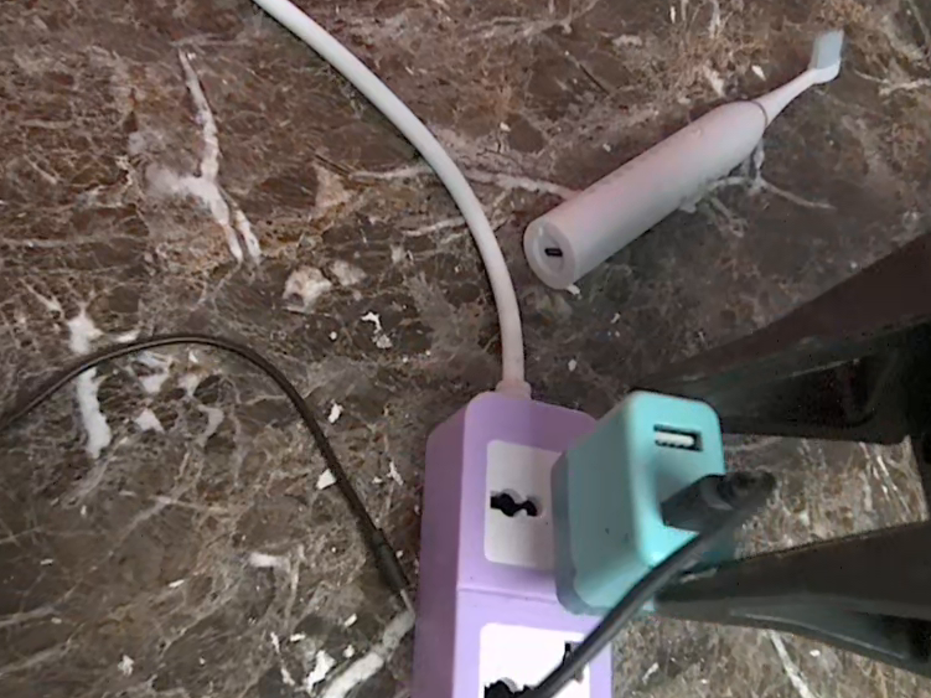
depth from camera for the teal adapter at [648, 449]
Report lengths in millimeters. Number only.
184

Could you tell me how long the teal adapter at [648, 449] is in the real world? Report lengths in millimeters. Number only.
53

